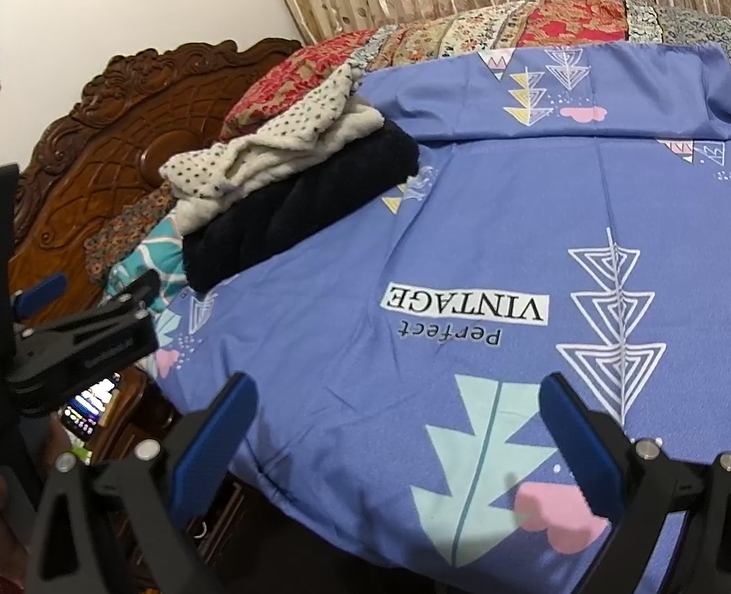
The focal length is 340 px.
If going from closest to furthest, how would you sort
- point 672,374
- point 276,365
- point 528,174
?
point 672,374 < point 276,365 < point 528,174

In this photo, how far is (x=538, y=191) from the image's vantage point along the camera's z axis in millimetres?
401

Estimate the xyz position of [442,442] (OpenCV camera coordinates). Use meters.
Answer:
(0.056, 0.112, 0.242)

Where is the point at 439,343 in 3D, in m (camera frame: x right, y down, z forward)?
(0.068, 0.043, 0.311)

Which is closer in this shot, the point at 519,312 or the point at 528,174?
the point at 519,312

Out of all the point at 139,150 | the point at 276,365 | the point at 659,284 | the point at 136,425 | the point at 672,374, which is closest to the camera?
the point at 672,374

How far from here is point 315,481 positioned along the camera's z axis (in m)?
0.265

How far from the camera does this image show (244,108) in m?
0.852

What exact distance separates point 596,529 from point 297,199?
22.68 inches

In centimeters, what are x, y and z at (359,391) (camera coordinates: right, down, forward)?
(-0.6, 8.5, 30.3)

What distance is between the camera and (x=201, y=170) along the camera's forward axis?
0.541 meters

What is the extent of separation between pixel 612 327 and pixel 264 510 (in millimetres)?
810

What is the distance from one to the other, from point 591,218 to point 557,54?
0.404 meters

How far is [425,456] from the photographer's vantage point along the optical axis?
0.239 meters

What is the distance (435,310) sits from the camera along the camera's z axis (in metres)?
0.339

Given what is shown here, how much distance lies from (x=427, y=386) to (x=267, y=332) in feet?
0.760

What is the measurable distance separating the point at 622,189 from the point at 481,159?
24.2cm

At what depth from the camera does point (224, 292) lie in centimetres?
54.2

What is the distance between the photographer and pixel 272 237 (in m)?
0.561

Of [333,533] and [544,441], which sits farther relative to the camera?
[333,533]

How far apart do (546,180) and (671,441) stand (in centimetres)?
37.1

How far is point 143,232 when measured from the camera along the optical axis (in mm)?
677

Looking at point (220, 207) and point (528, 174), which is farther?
point (220, 207)
